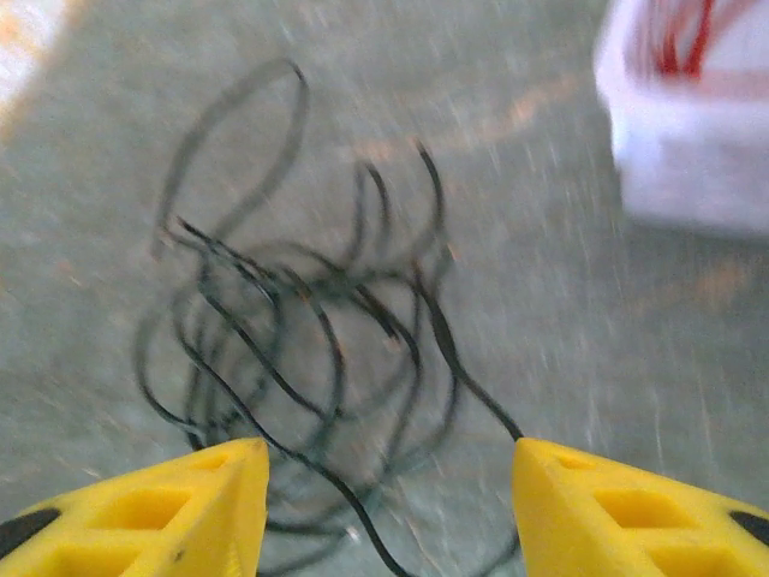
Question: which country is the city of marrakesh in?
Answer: it's in morocco

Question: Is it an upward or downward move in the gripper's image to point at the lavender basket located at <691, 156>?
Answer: up

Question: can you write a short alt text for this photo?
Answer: a tangled black cable lies on a worn surface in front of a yellow gripper, with part of a pale container at the top right.

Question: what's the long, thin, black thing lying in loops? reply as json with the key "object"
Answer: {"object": "cable"}

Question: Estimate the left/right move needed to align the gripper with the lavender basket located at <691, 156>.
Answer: right: 3.4 inches

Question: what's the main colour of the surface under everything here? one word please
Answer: grey

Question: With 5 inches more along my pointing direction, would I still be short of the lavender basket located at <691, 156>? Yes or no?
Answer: no

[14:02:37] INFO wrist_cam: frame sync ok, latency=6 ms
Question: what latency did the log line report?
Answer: the log line reported a latency of 6 ms.

